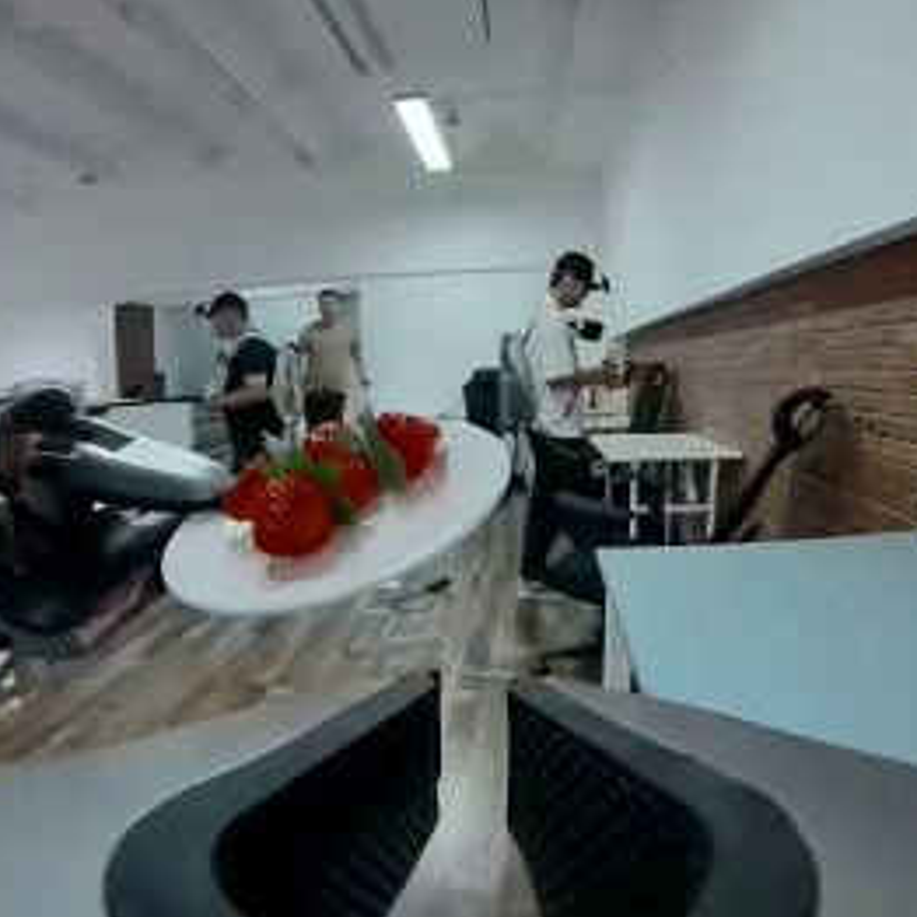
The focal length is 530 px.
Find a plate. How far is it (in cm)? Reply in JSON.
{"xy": [390, 533], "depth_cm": 20.6}
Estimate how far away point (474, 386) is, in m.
4.341
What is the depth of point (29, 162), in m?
3.675
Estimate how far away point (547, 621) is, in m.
2.166
